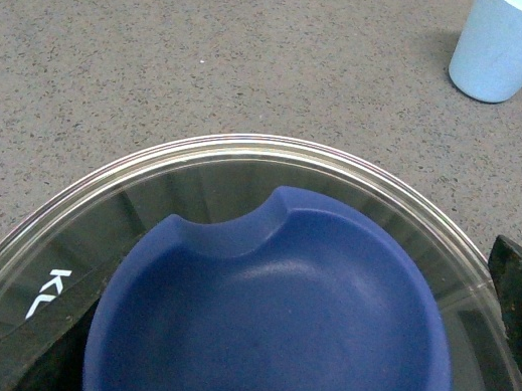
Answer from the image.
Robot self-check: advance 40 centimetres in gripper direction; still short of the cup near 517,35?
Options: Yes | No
No
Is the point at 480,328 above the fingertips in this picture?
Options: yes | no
no
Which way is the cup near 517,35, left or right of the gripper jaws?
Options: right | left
right
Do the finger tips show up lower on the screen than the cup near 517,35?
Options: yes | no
yes
